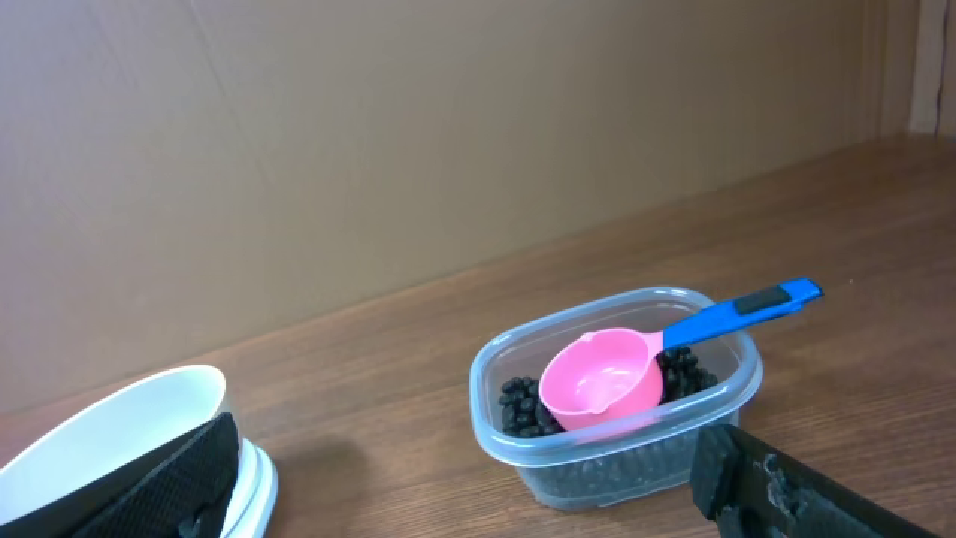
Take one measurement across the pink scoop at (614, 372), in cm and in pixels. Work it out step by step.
True size ~ 7.2 cm
Opposite edges: (540, 391), (656, 362)
Size in pixels = sqrt((656 - 540)**2 + (391 - 362)**2) = 120 px
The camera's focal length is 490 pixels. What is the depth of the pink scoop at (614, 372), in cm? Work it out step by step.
Distance from the camera = focal length * true size / size in pixels = 490 * 7.2 / 120 = 29.4 cm
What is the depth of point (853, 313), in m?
0.351
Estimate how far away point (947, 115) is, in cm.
55.3
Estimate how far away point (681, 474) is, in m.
0.265
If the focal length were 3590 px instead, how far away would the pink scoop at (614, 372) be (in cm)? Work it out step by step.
Distance from the camera = focal length * true size / size in pixels = 3590 * 7.2 / 120 = 215.4 cm
